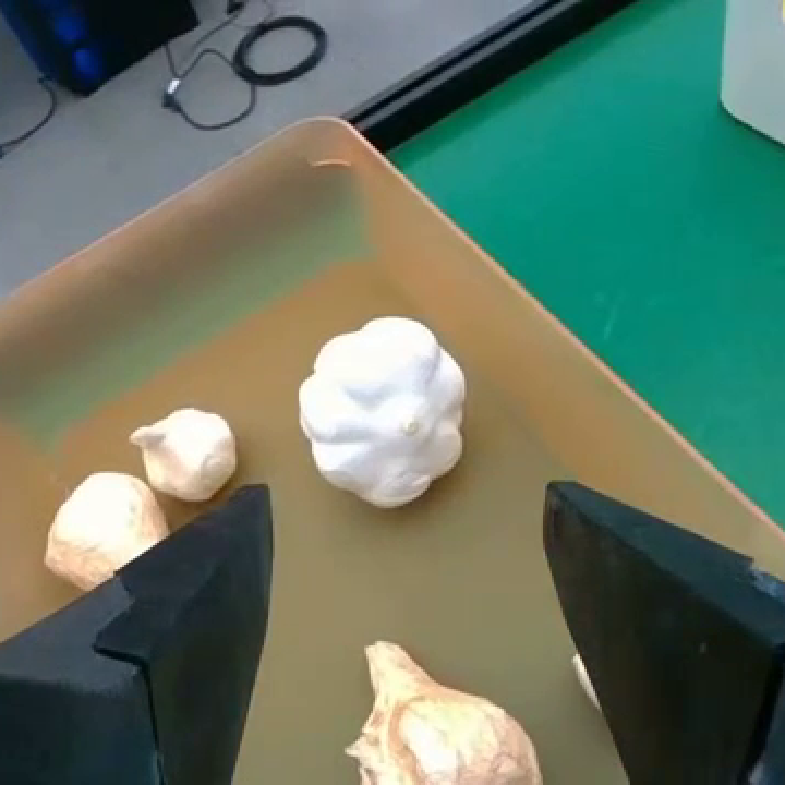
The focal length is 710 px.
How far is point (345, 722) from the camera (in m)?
0.221
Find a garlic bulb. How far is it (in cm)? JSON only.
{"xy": [107, 524], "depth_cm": 24.1}
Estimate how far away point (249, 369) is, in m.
0.304
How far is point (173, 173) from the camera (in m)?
1.848
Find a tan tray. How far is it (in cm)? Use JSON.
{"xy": [186, 317], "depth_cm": 30.3}
